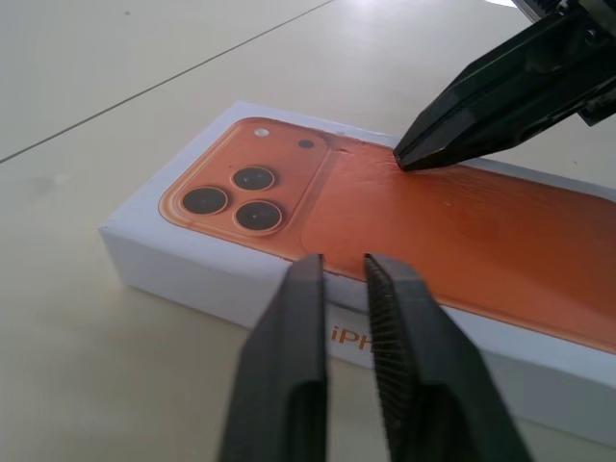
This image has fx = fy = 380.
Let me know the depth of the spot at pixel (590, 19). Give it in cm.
11.0

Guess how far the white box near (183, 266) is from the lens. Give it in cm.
11.4

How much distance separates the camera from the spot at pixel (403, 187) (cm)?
14.2

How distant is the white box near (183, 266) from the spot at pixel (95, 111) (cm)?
15.8

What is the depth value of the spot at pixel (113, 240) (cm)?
11.7

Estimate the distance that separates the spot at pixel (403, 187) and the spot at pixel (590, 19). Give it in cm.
7.3

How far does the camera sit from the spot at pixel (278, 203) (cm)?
13.2

